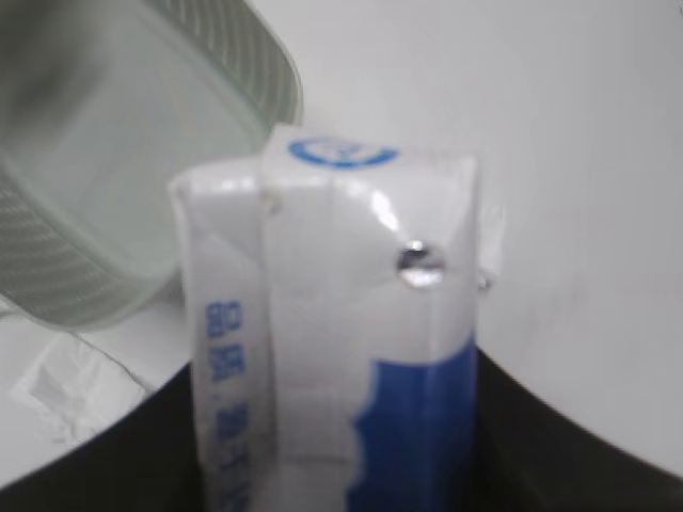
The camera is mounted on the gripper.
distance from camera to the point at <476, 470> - 7.1 centimetres.
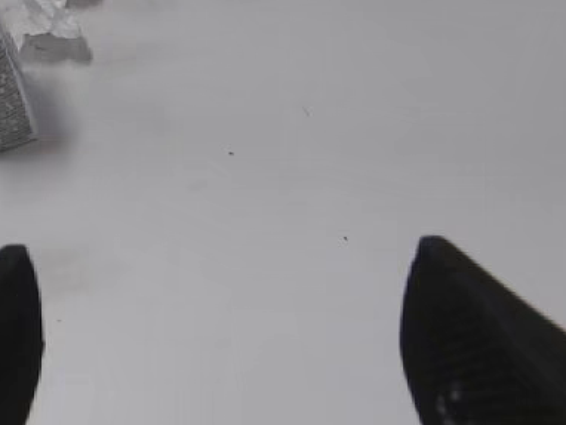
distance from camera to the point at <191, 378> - 32.2 centimetres.
